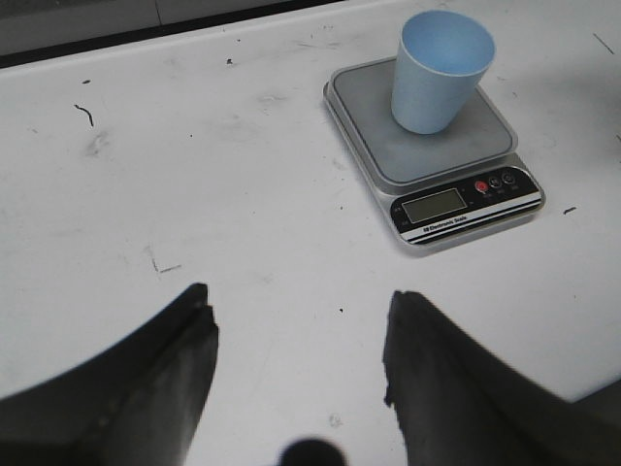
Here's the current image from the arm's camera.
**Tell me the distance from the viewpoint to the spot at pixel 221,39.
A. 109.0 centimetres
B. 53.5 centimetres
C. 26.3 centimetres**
B. 53.5 centimetres

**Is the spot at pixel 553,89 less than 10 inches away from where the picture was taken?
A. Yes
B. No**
B. No

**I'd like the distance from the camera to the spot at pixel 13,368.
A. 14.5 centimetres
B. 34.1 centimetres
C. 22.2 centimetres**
B. 34.1 centimetres

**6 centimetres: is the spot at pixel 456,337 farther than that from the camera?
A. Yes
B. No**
A. Yes

